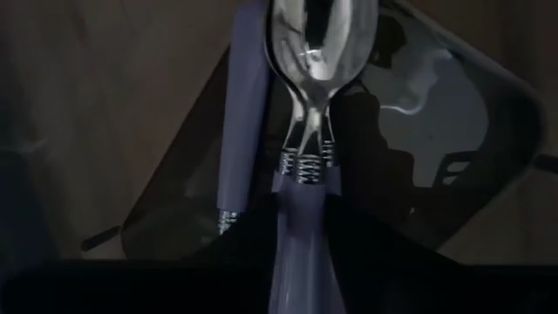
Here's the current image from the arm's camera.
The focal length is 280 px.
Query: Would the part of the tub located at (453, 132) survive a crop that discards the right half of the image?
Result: No.
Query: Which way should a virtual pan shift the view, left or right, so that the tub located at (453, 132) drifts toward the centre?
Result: Right.
